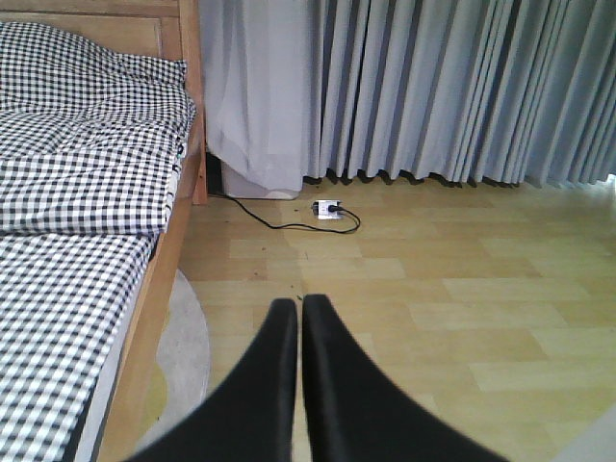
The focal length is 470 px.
The depth of the spot at (226, 98) is 1.9 metres.
The camera sees the spot at (50, 327) at a depth of 0.7 metres.
distance from the spot at (226, 98) to the spot at (373, 38) is roughly 0.6 metres
In the real scene, the spot at (147, 412) and the spot at (50, 327) are separated by 0.5 metres, point to point.
The spot at (320, 417) and the spot at (575, 190) sit about 2.7 metres from each other.
